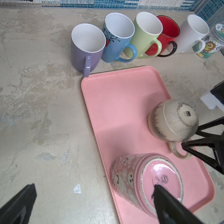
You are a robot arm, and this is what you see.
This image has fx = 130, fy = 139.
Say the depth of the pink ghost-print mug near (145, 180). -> 187 millimetres.
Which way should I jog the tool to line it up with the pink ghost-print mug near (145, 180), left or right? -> Right for the pink ghost-print mug near (145, 180).
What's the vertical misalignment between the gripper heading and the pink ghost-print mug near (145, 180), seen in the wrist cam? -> Nudge it 87 millimetres down.
